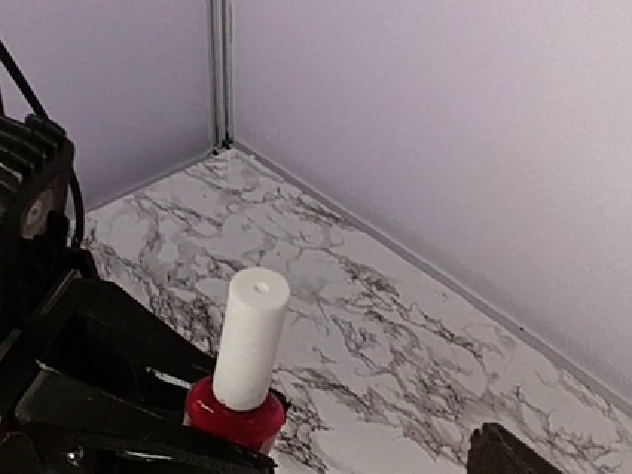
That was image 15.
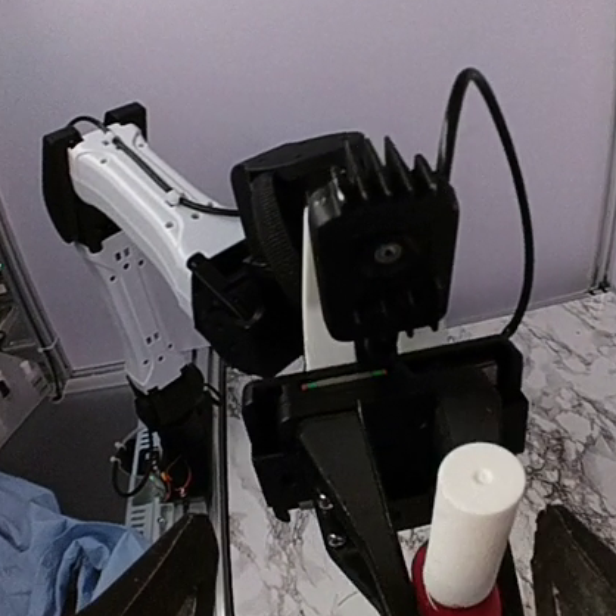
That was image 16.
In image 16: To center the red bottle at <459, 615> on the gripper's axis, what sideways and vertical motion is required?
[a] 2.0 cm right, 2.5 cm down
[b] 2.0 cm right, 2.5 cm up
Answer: [a]
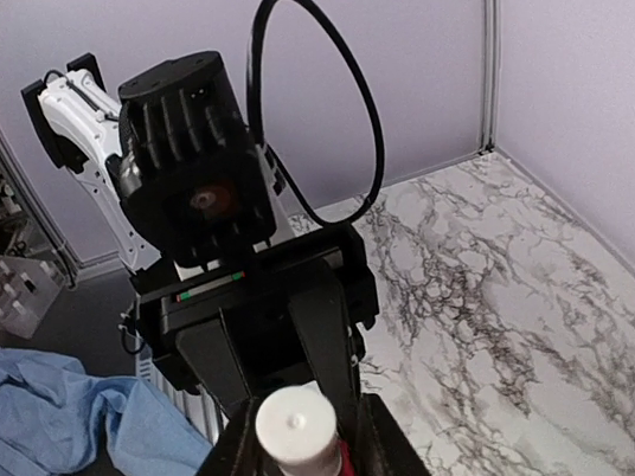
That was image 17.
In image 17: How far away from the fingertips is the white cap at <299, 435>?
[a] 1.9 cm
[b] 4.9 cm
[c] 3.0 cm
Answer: [c]
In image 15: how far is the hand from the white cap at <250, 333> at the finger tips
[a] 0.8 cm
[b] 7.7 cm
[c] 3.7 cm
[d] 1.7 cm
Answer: [c]
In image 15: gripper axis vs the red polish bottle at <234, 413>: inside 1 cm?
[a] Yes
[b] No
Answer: [b]
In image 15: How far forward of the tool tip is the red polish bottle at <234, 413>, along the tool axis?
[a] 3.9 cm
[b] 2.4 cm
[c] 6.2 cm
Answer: [a]
